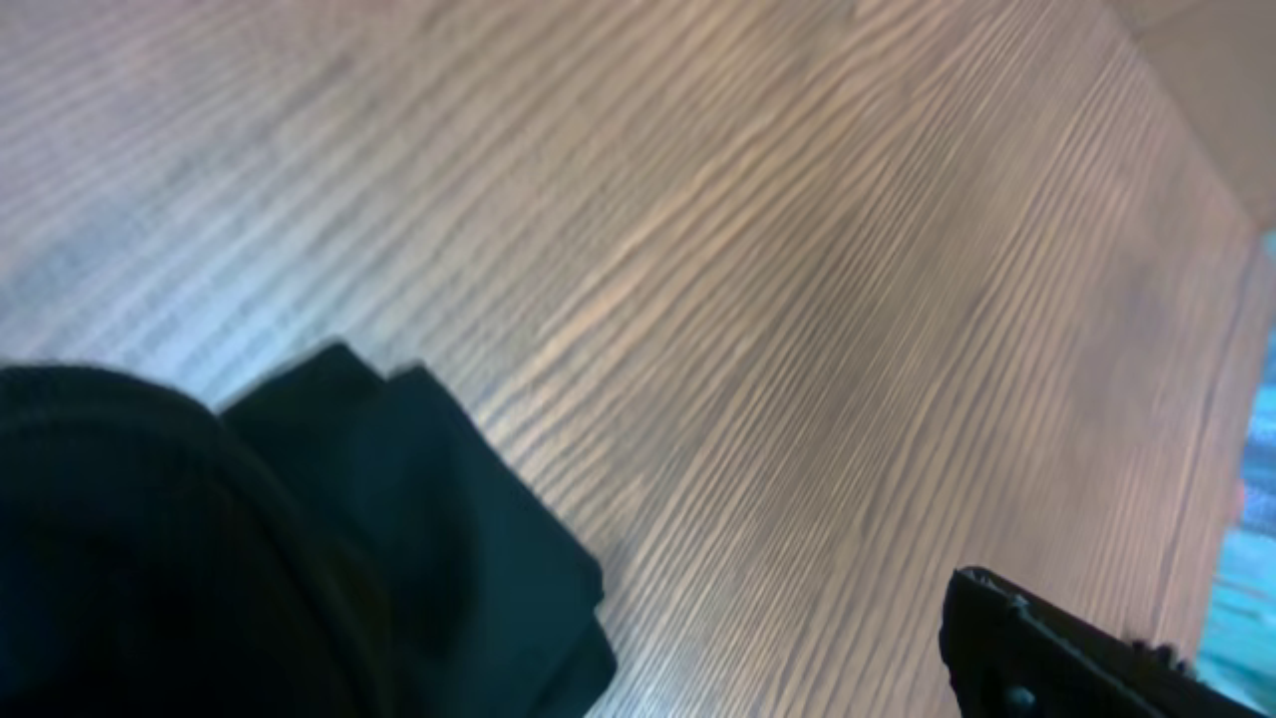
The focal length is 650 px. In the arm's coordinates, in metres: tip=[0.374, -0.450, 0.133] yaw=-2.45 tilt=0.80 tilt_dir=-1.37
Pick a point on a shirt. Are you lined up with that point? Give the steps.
Shirt: pixel (429, 527)
Spot straight below the gripper: (469, 549)
Gap right in the picture ≈ -0.012 m
Gap up in the picture ≈ 0.006 m
Picture right, in the arm's axes = (cos(yaw), sin(yaw)) = (cos(-2.45), sin(-2.45)) = (-0.770, -0.638)
Picture up, in the arm's axes = (-sin(yaw), cos(yaw)) = (0.638, -0.770)
Move = gap right × picture right + gap up × picture up = -0.012 × (-0.770, -0.638) + 0.006 × (0.638, -0.770) = (0.013, 0.003) m
Target = tip + move = (0.374, -0.450) + (0.013, 0.003) = (0.387, -0.447) m
Length of the move = √(0.013² + 0.003²) = 0.013 m
Lined up (within 0.02 m)? 0.013 < 0.02, so yes
